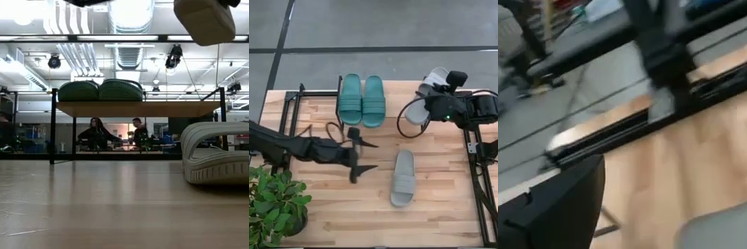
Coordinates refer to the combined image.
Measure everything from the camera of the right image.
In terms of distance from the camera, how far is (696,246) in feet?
1.12

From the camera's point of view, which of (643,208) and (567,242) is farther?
(643,208)

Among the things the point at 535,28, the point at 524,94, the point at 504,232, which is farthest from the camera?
the point at 524,94

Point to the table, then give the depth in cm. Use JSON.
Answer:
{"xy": [645, 191], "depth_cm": 50.4}

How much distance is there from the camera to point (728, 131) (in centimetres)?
49.8

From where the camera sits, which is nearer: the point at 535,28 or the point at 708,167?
the point at 708,167

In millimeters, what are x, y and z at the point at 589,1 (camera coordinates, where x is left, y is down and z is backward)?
(117, -448, -1095)

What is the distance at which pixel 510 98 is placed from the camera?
166.91 inches

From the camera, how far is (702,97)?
57.7 cm

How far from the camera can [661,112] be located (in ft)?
2.03

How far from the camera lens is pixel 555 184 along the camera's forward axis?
0.08 meters

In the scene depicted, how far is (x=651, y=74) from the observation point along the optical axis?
540mm

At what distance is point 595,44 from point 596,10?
0.791 ft

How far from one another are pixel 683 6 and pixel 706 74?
31.5cm

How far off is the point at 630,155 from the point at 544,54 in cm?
54.0

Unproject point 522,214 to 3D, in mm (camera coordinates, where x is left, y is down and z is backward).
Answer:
(21, 19, -67)

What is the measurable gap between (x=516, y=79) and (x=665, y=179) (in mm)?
3875

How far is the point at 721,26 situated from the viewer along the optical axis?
0.79 meters
